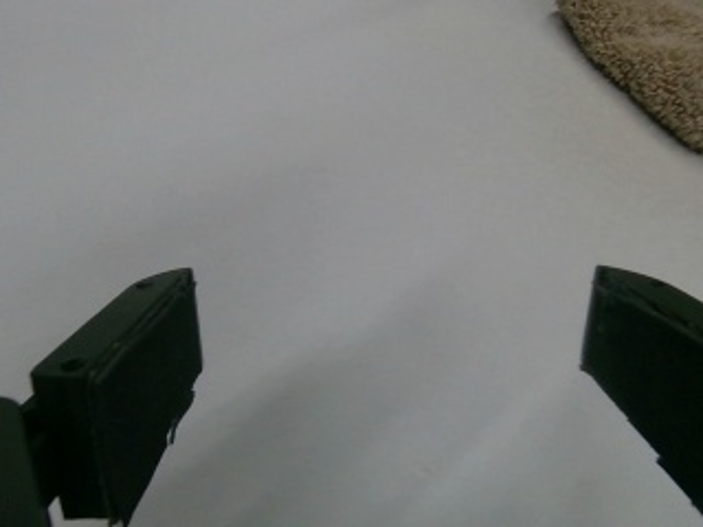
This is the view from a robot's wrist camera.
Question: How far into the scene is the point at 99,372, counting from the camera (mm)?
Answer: The depth is 62 millimetres.

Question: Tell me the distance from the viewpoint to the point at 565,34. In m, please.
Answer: 0.255 metres or so.

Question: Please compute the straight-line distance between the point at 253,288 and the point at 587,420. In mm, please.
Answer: I get 106 millimetres.

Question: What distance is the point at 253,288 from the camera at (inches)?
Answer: Estimated at 5.9 inches.

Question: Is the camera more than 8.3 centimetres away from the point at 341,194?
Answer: yes

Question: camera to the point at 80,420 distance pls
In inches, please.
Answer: The point at 80,420 sits about 2.4 inches away.

